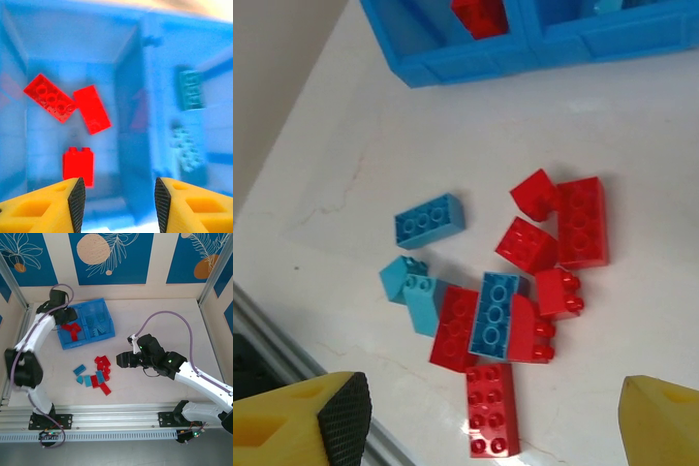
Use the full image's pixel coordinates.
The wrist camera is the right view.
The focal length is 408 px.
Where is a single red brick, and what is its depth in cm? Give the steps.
Location: (492, 410)
Edges: (488, 364), (495, 457)
Size in the image = √((495 − 488)² + (457 − 364)²) = 93 px
Actual size ≈ 6.3 cm
Depth = focal length × actual size ÷ size in the image = 408 × 6.3 ÷ 93 = 27.6 cm
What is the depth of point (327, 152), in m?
0.511
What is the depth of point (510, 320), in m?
0.291
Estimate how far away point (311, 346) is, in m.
0.432
